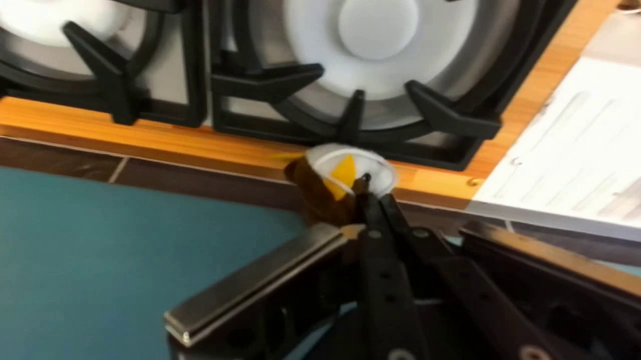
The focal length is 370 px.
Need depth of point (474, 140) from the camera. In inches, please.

Approximately 7.1 inches

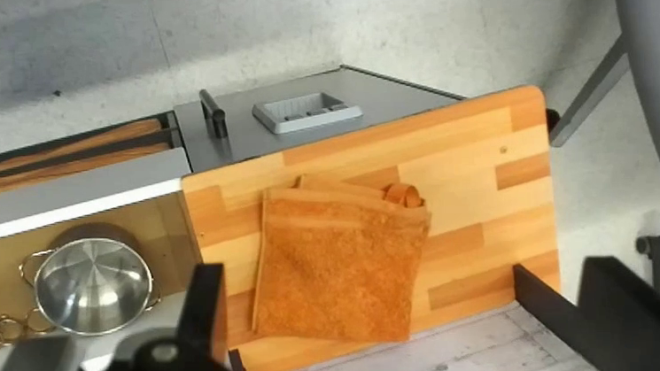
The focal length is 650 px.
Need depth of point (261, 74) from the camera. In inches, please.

Approximately 47.9 inches

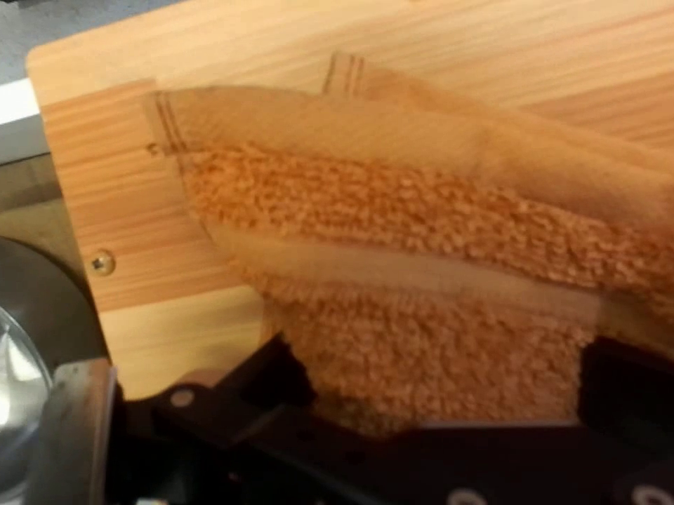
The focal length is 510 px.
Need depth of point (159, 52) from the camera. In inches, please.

Approximately 5.5 inches

